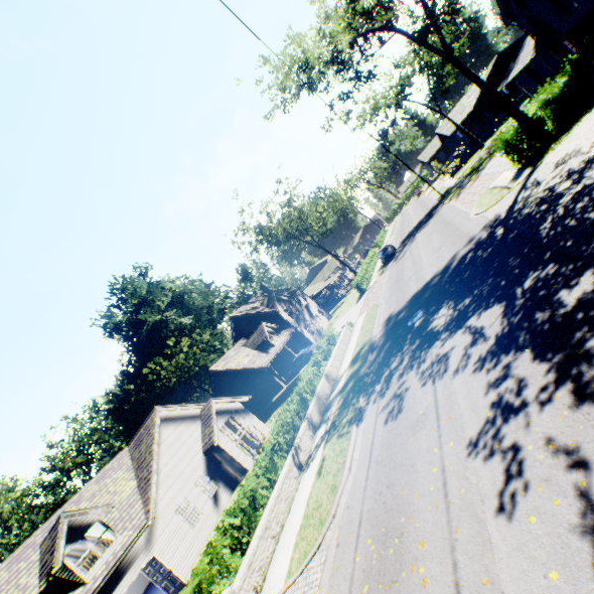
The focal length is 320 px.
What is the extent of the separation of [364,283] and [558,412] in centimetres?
3347

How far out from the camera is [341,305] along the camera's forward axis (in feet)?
165

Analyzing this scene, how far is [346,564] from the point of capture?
725cm

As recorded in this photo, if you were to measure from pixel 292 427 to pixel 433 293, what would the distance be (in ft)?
33.6

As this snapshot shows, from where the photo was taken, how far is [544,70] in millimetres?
29853

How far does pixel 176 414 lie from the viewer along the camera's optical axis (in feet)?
76.6

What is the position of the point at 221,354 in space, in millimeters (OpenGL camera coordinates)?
(-16691, -13046, -71883)

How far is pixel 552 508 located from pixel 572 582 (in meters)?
0.93

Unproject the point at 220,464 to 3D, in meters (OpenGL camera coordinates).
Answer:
(-5.33, -11.83, -22.53)

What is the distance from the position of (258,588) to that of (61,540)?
11.5 meters

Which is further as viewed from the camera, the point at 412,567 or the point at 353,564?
the point at 353,564

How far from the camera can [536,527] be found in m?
4.53

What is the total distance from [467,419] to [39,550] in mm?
23001

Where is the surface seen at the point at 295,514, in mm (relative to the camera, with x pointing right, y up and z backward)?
(-47, -7594, -11066)

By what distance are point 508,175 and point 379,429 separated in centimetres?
1854

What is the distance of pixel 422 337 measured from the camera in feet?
43.4

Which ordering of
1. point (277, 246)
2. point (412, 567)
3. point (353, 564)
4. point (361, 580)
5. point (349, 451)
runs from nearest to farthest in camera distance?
point (412, 567) → point (361, 580) → point (353, 564) → point (349, 451) → point (277, 246)

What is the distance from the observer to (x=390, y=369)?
13701mm

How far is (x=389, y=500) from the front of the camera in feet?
25.0

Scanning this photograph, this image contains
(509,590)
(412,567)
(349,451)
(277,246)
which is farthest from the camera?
(277,246)

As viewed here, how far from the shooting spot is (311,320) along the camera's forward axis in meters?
46.2

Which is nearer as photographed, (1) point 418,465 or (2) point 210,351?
(1) point 418,465

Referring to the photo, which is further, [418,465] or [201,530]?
[201,530]
